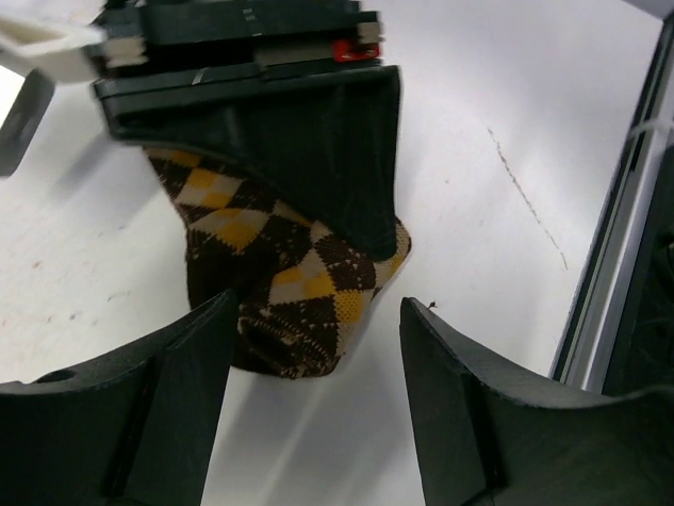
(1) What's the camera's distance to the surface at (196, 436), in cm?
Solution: roughly 10.7 cm
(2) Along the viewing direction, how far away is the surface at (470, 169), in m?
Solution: roughly 0.253 m
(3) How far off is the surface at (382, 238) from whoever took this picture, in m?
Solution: roughly 0.186 m
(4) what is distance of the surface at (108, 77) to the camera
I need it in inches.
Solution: roughly 5.1 in
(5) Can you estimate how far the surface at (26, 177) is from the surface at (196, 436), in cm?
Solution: roughly 17.6 cm
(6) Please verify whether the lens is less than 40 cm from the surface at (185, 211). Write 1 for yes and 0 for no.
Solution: 1
